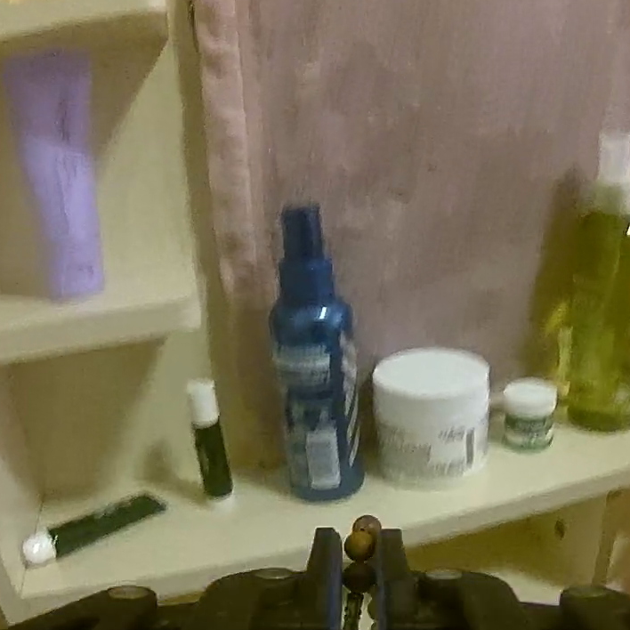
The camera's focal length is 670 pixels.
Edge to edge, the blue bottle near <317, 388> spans 39 mm.
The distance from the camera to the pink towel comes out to 320 mm.
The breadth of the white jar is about 58 mm.
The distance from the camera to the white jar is 329 mm.
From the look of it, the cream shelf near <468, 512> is 325 mm from the camera.
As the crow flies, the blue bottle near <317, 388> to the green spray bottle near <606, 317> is 169 mm.
